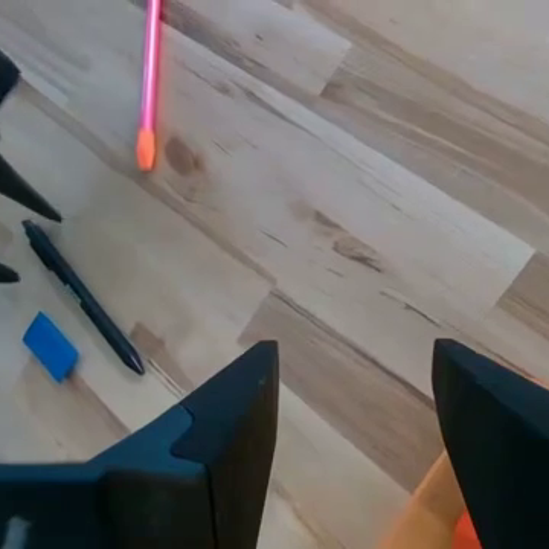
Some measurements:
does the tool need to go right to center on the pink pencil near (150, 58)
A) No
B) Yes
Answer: A) No
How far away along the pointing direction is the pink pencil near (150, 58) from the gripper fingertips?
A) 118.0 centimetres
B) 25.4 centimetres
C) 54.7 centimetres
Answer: B) 25.4 centimetres
